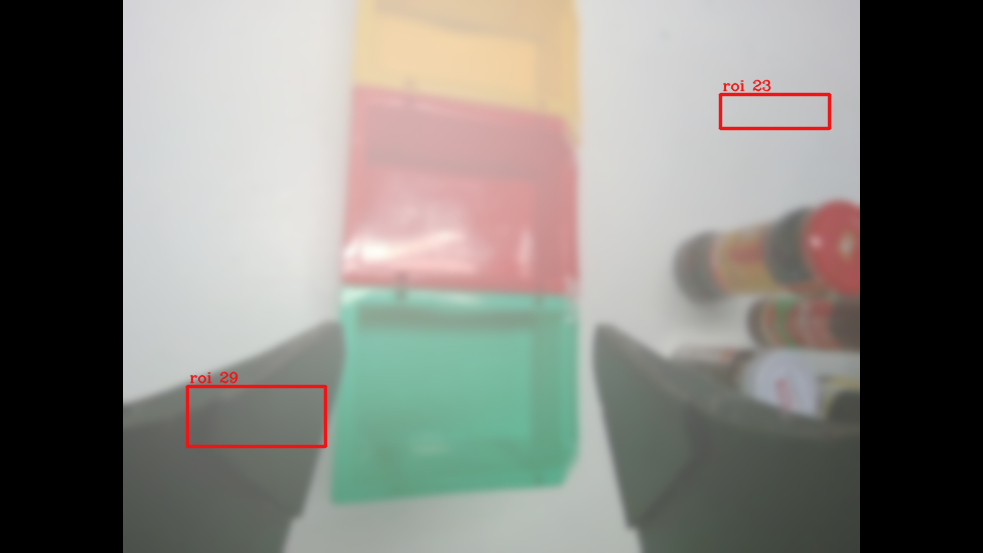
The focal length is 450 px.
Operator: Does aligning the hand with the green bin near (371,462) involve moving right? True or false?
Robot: False
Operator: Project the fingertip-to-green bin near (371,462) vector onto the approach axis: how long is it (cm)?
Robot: 1.1
